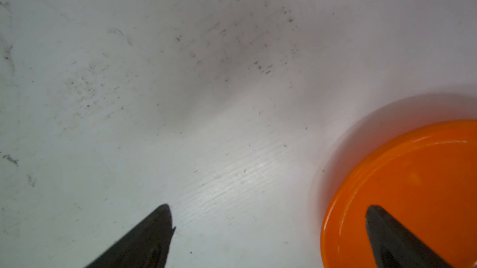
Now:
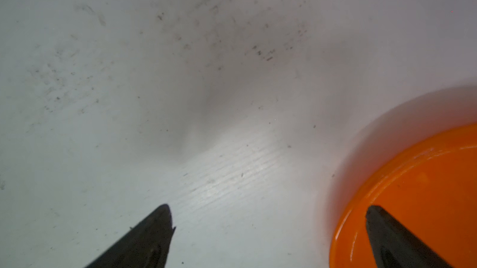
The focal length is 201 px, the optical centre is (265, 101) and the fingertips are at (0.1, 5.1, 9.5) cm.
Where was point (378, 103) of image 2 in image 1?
[359, 107]
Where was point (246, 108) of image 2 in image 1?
[248, 113]
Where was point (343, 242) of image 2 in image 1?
[331, 231]
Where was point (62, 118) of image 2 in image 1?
[90, 123]
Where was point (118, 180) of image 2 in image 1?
[136, 177]
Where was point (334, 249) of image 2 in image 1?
[324, 238]
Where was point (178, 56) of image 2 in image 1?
[192, 70]
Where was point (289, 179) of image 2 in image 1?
[285, 174]
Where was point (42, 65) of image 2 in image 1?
[77, 78]
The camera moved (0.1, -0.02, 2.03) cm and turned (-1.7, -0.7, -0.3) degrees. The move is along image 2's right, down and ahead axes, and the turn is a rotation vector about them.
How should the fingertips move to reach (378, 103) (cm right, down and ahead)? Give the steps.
In image 1: (359, 107)
Lens distortion: small
With the camera's turn undone = (359, 107) rotated by (1.7, 0.7, 0.3) degrees = (362, 102)
Disparity in x = 362 - 378 = -16 px
Pixels from centre = 362 - 265 = 97 px
Depth = (focal length * move right - pixels from centre * move ahead) / disparity = (201 * 0.1 - 97 * 2.03) / (-16) = (20.1 - 196.91) / (-16) = -176.81 / (-16) = 11.1 cm
Right of the camera = (x - centre x) * depth / focal length = (378 - 265) * 11.1 / 201 = 6.2 cm
Down from the camera = (y - centre y) * depth / focal length = (103 - 101) * 11.1 / 201 = 0.1 cm
From the fingertips = (right, down, depth) - fingertips = (6.2, 0.1, 11.1) - (0.1, 5.1, 9.5) = (6.1, -5.0, 1.6) cm
Between the fingers? no
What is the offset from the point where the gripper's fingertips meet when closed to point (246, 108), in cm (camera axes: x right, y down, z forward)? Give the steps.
In image 1: (248, 113)
Lens distortion: small
With the camera's turn undone = (248, 113) rotated by (1.7, 0.7, 0.3) degrees = (250, 107)
Disparity in x = 250 - 246 = 4 px, too small to triangulate
Depth by eye ≈ 10.7 cm
Right of the camera = (x - centre x) * depth / focal length = (246 - 265) * 10.7 / 201 = -1.0 cm
Down from the camera = (y - centre y) * depth / focal length = (108 - 101) * 10.7 / 201 = 0.4 cm
From the fingertips = (right, down, depth) - fingertips = (-1.0, 0.4, 10.7) - (0.1, 5.1, 9.5) = (-1.1, -4.7, 1.2) cm
Between the fingers? no
